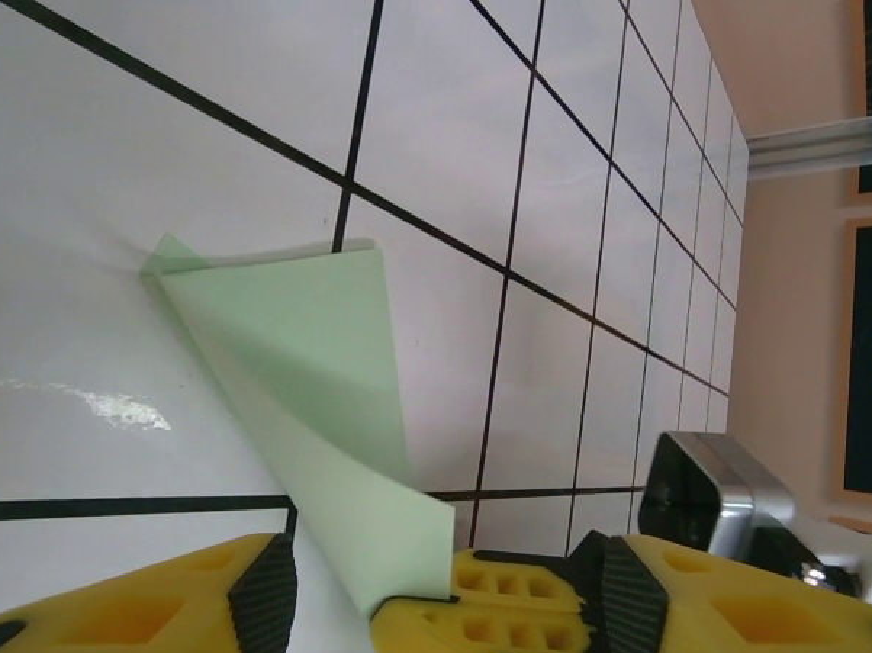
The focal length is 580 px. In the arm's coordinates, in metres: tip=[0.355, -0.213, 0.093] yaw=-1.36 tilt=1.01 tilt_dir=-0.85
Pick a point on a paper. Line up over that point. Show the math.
Paper: pixel (290, 334)
Going straight down, the gripper lands at: (179, 482)
Gap right in the picture ≈ 0.034 m
Gap up in the picture ≈ 0.037 m
Picture right, in the arm's axes = (cos(yaw), sin(yaw)) = (cos(-1.36), sin(-1.36)) = (0.209, -0.978)
Picture up, in the arm's axes = (-sin(yaw), cos(yaw)) = (0.978, 0.209)
Move = gap right * picture right + gap up * picture up = 0.034 * (0.209, -0.978) + 0.037 * (0.978, 0.209) = (0.043, -0.026) m
Target = tip + move = (0.355, -0.213) + (0.043, -0.026) = (0.398, -0.239) m
Distance to move = sqrt(0.043^2 + (-0.026)^2) = 0.050 m
Already lined up (within 0.02 m)? 0.050 >= 0.02, so no
